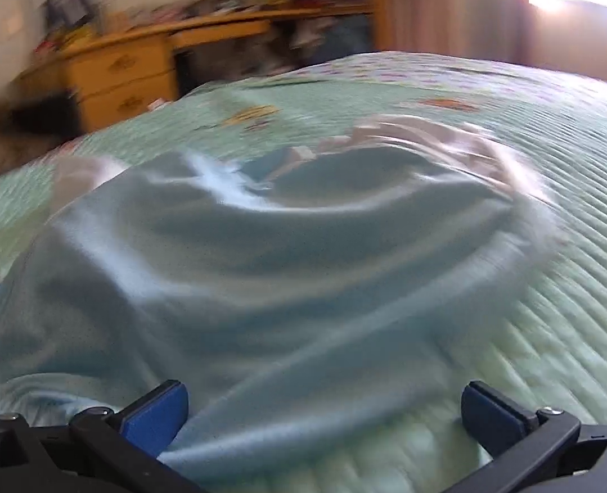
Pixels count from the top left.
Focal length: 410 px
Along the camera's viewing axis, the surface at (x=392, y=355) is 15.7 cm out.
In this image, the depth of the surface at (x=427, y=248) is roughly 19.0 cm.
The surface at (x=160, y=50) appears at a camera distance of 139.2 cm.
